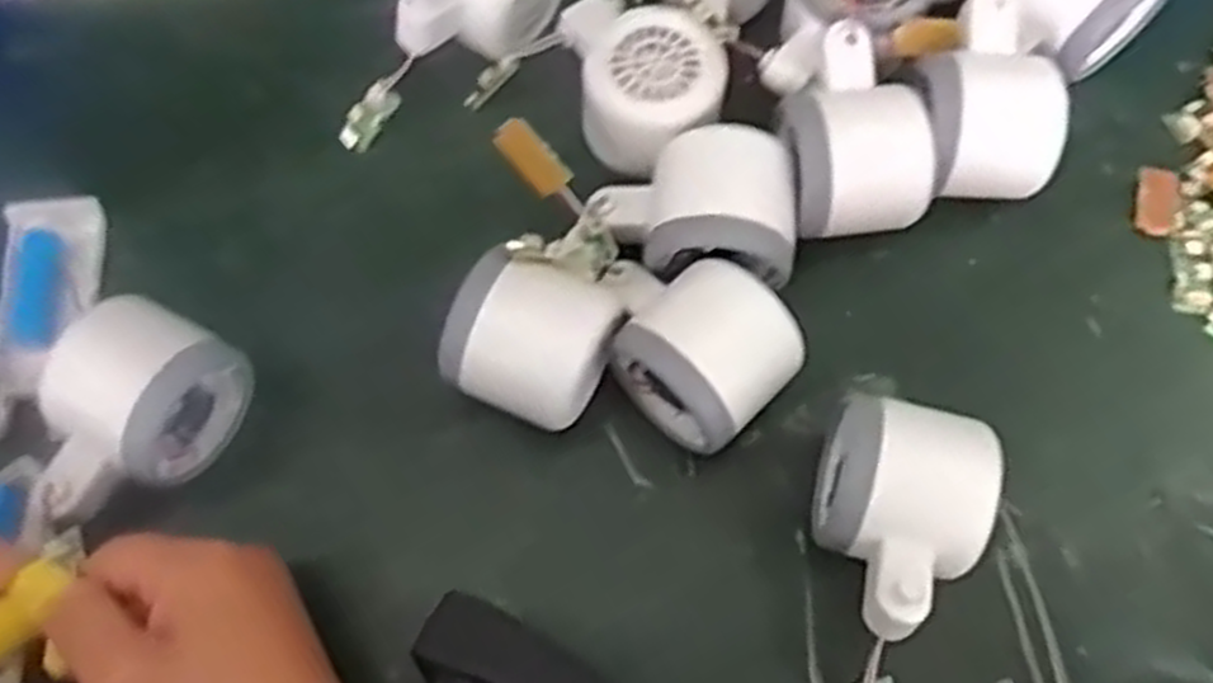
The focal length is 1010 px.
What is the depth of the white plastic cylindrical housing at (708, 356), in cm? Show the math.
Endpoints: (646, 417), (772, 290)
True span ≈ 7.0 cm
Span in pixels = sqrt((772 - 646)^2 + (417 - 290)^2) = 179 px
Distance = focal length * true span / span in pixels = 1010 * 7.0 / 179 = 39.5 cm
